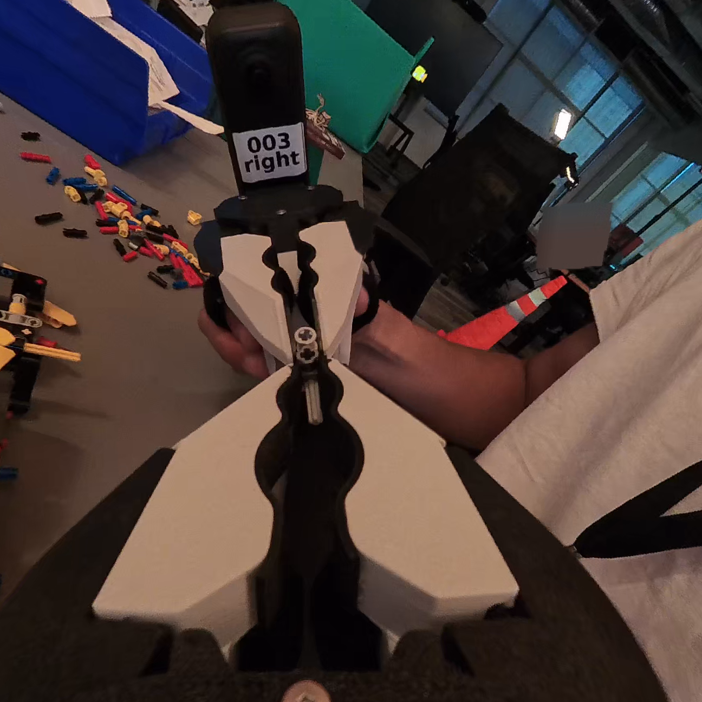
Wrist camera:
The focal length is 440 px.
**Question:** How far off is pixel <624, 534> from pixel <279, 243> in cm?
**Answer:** distance from pixel <279, 243> to pixel <624, 534> is roughly 23.5 cm

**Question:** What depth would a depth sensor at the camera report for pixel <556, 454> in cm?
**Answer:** From the lens, pixel <556, 454> is about 31.2 cm away.

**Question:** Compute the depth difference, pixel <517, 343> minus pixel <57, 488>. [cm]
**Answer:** From the camera, pixel <517, 343> is more distant than pixel <57, 488> by 350.9 cm.

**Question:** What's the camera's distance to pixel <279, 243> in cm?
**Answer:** The z-distance from the camera to pixel <279, 243> is 24.0 cm.

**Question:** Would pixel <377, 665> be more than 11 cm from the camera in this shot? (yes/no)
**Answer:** Yes

